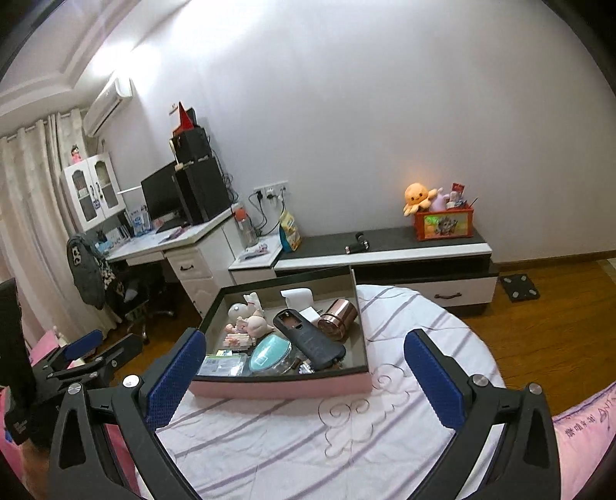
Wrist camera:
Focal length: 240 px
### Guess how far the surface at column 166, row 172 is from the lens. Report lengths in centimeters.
139.5

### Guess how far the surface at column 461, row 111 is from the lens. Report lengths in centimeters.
88.1

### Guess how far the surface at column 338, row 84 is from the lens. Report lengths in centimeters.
101.4

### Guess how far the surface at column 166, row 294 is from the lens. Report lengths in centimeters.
214.7

